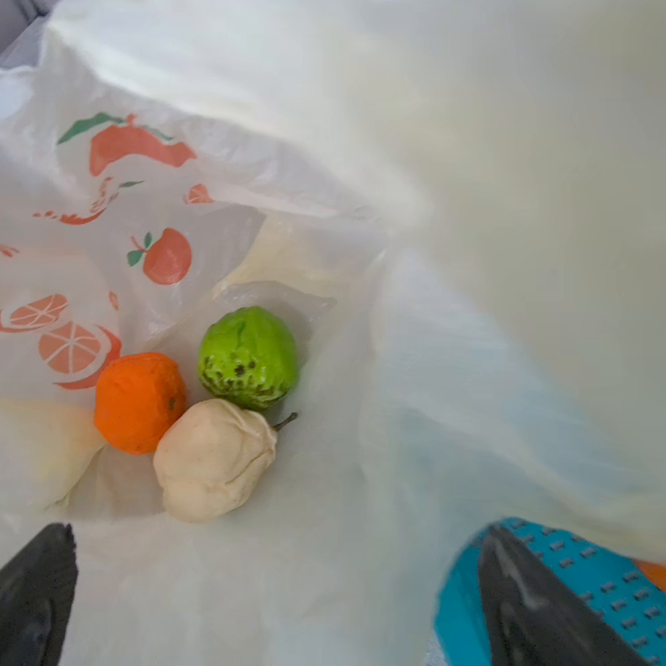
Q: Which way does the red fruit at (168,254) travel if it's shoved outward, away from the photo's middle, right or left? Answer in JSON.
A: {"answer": "left"}
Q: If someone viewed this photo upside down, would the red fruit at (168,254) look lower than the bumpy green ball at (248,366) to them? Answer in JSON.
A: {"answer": "yes"}
